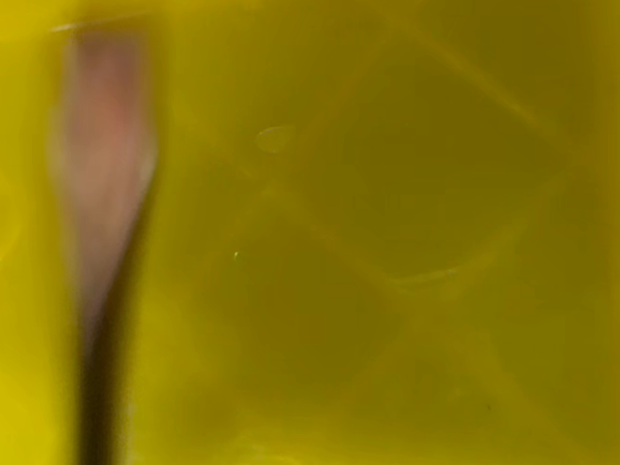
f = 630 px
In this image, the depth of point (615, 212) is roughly 117 mm.
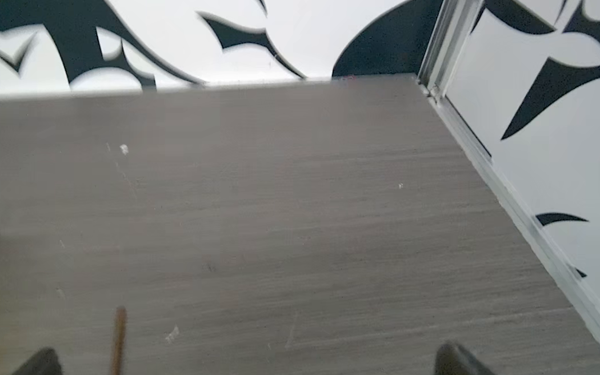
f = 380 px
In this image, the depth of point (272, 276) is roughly 337 mm.
